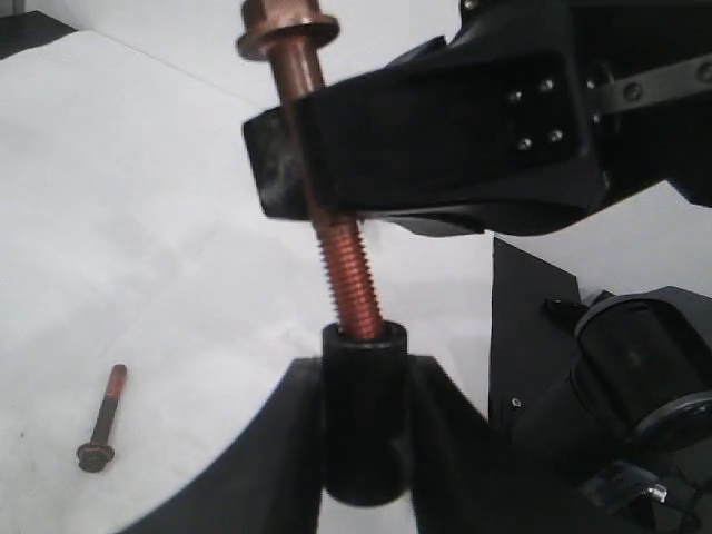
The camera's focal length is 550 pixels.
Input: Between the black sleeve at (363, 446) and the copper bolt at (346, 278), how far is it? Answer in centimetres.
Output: About 3.1 centimetres, straight-line.
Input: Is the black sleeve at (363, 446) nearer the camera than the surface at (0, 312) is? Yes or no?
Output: Yes.
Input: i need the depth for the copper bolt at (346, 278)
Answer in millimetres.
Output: It's about 107 millimetres away.
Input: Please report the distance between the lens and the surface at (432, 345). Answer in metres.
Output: About 0.492 metres from the camera.
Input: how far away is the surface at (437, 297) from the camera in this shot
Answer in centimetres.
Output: Roughly 54.6 centimetres from the viewpoint.
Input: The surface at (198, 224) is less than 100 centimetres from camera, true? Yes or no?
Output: Yes.
